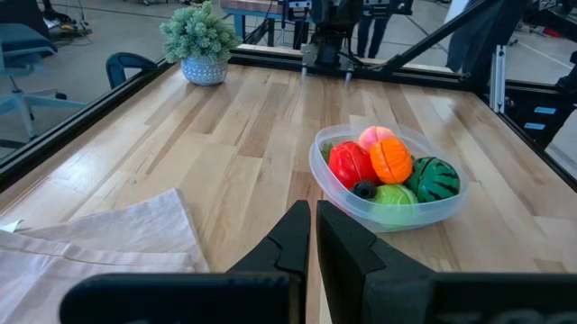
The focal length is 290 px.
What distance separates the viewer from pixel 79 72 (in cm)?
261.4

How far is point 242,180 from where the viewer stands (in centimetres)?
37.9

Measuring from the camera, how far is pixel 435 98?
66.5 centimetres

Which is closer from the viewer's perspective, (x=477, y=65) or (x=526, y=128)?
(x=477, y=65)

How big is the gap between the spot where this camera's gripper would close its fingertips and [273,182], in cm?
27.3

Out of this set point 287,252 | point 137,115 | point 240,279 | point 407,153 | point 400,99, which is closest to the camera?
point 240,279

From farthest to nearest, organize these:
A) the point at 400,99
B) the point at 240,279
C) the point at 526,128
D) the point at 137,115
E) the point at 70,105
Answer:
the point at 70,105
the point at 526,128
the point at 400,99
the point at 137,115
the point at 240,279

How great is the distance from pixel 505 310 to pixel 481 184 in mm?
448

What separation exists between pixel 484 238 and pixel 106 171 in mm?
462

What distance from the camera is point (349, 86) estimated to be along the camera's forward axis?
67.6 centimetres

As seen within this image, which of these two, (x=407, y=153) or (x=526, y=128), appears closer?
(x=407, y=153)

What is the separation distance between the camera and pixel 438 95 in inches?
26.85

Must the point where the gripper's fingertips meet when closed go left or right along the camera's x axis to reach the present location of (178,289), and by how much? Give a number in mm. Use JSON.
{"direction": "left", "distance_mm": 23}

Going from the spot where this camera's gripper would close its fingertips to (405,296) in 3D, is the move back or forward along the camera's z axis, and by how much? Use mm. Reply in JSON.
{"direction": "back", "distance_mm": 67}

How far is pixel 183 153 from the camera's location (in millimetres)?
416

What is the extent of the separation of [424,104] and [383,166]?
380 mm

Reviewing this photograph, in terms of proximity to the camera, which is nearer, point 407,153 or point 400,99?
point 407,153

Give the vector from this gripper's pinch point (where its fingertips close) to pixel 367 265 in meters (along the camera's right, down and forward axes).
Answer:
(0.006, 0.002, -0.049)

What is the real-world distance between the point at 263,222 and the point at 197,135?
20.9 cm

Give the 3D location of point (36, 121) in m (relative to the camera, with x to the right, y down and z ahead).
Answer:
(-1.724, -0.306, 1.956)

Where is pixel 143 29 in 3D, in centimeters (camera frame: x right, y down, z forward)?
(-199.4, -185.8, 392.2)

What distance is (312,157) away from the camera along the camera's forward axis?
1.171 feet

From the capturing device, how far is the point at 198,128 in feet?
1.560

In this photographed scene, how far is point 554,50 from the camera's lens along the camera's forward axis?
4046 millimetres

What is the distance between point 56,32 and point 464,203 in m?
4.519

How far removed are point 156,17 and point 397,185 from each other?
5.218m

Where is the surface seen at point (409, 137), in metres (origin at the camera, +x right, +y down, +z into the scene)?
(0.171, -0.041, 0.419)
